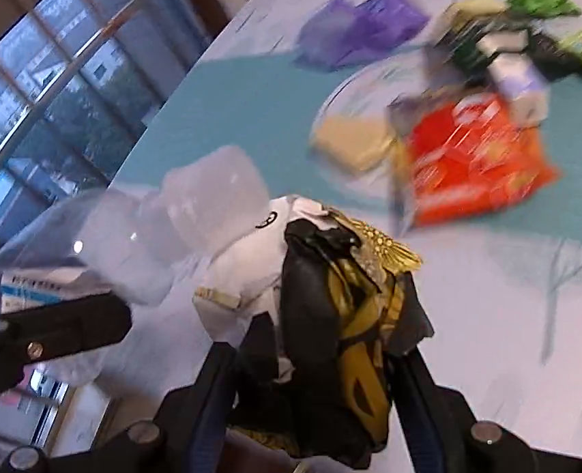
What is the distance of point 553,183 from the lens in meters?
0.270

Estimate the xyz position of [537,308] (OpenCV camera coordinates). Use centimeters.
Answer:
(15.8, 4.6, 23.2)

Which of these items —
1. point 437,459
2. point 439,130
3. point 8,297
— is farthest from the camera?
point 439,130

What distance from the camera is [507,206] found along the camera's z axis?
27.7 centimetres

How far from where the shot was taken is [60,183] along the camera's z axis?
732 mm

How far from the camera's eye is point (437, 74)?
0.379 metres

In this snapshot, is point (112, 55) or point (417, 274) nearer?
point (417, 274)

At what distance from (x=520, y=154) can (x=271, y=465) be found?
86.8 centimetres

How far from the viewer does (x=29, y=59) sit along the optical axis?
0.619 m

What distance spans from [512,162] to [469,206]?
0.047 m

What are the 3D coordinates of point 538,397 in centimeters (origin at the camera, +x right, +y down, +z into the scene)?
(14.6, 9.6, 20.4)

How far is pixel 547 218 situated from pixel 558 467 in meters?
0.244

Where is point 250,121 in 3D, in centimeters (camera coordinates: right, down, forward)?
(-4.5, -12.7, 45.0)

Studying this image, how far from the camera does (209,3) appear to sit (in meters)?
0.876

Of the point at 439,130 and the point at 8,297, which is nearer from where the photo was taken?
the point at 8,297

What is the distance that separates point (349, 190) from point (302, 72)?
20.2cm

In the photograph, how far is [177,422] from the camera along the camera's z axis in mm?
80

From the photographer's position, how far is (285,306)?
97 millimetres

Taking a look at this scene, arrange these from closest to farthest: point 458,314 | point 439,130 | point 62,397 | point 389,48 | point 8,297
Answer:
point 8,297
point 458,314
point 439,130
point 389,48
point 62,397

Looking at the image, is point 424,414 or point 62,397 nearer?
point 424,414

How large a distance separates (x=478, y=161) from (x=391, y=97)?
14.0 cm

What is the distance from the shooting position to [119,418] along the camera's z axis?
77.5 cm

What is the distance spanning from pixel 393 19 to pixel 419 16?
2.01 inches
